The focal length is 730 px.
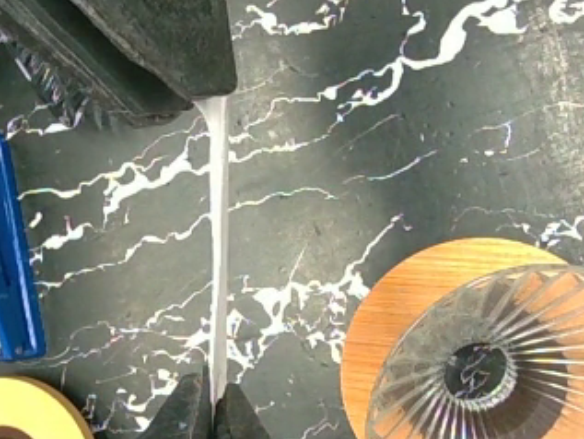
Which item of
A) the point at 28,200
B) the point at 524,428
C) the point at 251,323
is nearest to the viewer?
the point at 524,428

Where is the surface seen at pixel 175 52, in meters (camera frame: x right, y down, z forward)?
(-0.020, -0.028, 0.125)

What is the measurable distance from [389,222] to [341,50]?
100 mm

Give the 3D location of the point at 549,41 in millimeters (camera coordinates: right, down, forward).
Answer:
(134, -92, 406)

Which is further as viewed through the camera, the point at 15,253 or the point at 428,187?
the point at 15,253

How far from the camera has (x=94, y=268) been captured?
0.445 metres

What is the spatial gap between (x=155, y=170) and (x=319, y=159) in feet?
0.328

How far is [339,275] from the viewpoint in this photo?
417 millimetres

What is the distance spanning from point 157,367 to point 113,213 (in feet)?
0.327

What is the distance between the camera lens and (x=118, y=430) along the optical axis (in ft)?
1.431

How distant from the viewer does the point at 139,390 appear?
0.435 meters

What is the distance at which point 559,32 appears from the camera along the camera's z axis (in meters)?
0.405

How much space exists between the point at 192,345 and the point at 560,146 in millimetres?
232

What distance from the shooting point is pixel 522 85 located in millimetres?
407

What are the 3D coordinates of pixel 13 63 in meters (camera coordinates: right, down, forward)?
(-0.179, -0.100, 0.462)

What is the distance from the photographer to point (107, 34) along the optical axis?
0.407ft

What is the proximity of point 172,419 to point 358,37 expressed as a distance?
34.3 centimetres

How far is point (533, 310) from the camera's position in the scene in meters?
0.255

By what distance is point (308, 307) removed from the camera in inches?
16.51

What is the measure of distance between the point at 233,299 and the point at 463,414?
0.630ft

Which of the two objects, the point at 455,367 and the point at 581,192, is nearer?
the point at 455,367

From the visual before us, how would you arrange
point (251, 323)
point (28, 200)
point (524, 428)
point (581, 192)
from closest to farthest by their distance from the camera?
point (524, 428) → point (581, 192) → point (251, 323) → point (28, 200)

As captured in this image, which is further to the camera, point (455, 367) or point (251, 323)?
point (251, 323)
